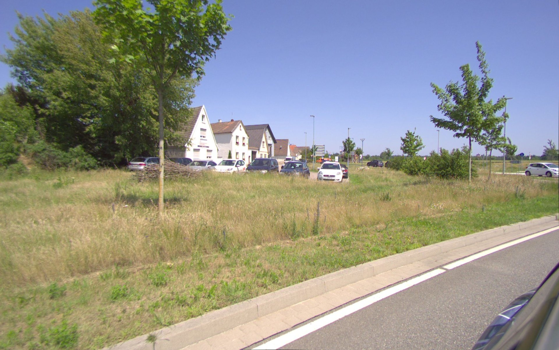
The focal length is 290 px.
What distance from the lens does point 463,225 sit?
686 cm

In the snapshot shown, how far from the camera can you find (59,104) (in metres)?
20.1

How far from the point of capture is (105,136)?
80.0 ft

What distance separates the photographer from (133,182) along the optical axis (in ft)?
38.5

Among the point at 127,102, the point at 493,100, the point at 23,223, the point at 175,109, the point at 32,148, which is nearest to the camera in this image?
the point at 23,223

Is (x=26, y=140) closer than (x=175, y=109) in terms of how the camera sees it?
Yes

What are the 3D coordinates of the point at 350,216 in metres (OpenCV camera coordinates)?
(1.86, 1.07, 7.13)

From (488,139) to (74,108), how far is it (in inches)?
1399

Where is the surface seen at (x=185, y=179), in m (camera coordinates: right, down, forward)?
(-4.03, 0.35, 12.88)

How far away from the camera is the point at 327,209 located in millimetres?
7508

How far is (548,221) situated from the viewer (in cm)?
848

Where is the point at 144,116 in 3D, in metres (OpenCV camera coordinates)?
(-10.08, -4.05, 22.13)

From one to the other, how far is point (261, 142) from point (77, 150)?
43.4 metres

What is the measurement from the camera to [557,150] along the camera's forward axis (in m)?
59.2

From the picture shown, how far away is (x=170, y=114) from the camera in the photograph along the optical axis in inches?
1023

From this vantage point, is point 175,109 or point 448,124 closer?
point 448,124

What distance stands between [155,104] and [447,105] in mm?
19797

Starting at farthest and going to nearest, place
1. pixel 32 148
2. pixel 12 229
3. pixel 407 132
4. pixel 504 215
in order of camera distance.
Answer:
pixel 407 132
pixel 32 148
pixel 504 215
pixel 12 229

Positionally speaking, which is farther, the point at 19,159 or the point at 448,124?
the point at 19,159

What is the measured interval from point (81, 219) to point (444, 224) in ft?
25.5

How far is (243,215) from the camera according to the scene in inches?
265

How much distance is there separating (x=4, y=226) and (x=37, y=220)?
0.41 meters

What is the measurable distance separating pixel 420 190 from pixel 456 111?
16.0 feet
